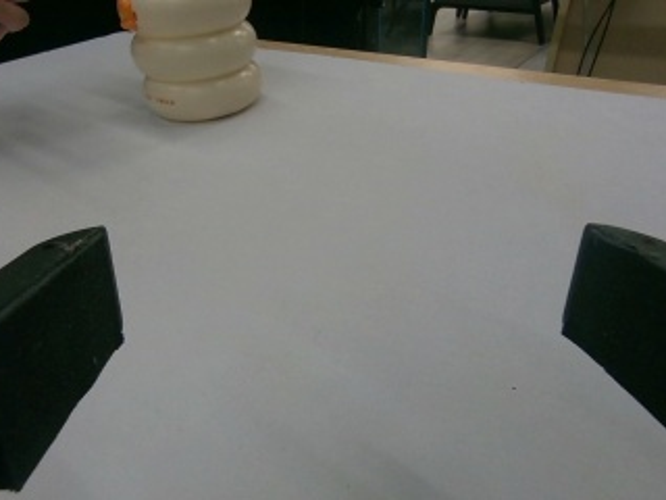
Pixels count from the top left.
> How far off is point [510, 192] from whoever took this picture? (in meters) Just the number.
0.259
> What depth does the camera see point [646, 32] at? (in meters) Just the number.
1.264
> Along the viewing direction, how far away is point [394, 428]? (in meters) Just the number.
0.148
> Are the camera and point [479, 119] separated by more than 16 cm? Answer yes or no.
yes
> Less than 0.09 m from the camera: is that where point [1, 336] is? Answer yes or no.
yes
